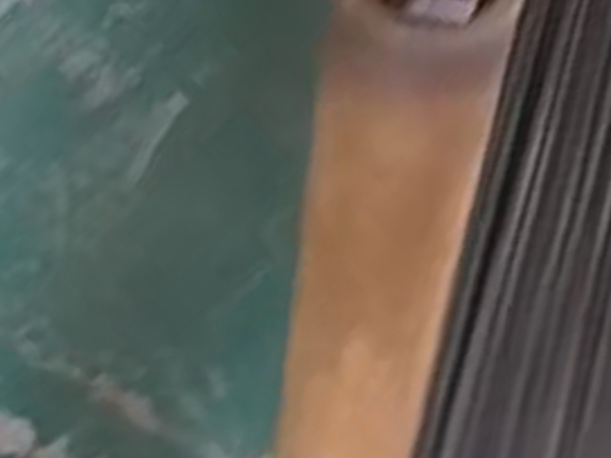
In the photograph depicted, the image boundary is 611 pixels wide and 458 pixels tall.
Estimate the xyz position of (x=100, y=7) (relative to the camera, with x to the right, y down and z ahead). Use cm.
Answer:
(-30.6, -32.8, 226.6)

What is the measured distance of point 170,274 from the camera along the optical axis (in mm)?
1920

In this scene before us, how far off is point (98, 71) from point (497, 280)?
1152mm

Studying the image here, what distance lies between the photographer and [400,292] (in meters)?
0.80

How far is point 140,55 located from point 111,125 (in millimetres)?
135

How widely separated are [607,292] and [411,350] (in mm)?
351

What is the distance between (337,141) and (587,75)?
0.64 meters

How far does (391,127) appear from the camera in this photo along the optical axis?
718mm

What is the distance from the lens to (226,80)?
7.168 ft

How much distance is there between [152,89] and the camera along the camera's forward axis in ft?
7.16

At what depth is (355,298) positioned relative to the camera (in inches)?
31.77

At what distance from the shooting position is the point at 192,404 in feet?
5.92

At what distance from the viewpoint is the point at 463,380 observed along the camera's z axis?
112.7cm

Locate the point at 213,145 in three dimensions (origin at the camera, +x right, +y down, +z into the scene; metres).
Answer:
(-0.123, -0.111, 2.015)

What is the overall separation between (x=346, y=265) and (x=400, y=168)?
79mm

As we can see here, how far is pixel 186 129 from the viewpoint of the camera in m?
2.15

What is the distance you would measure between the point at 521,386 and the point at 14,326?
94.1 centimetres

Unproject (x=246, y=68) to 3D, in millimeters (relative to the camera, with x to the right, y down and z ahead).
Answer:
(-84, -228, 2164)
